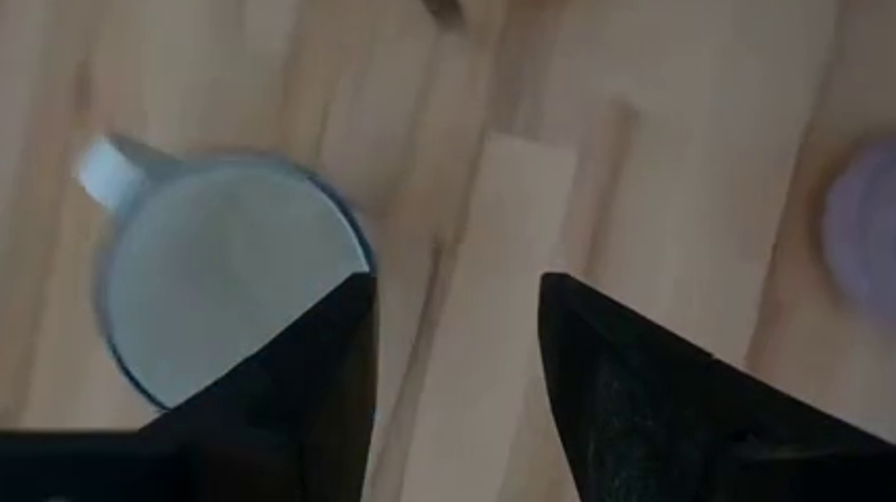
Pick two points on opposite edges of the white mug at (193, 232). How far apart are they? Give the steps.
Physical size ≈ 6.7 cm
Edge pixels: (96, 300), (292, 165)
Apparent size = sqrt((292 - 96)^2 + (300 - 165)^2) = 238 px
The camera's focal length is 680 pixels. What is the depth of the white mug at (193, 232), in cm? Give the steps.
Depth = focal length * physical size / apparent size = 680 * 6.7 / 238 = 19.1 cm
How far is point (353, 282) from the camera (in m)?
0.10
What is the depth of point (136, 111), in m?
0.30
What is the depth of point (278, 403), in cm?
6.5
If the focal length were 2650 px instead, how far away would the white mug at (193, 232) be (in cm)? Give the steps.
Depth = focal length * physical size / apparent size = 2650 * 6.7 / 238 = 74.6 cm
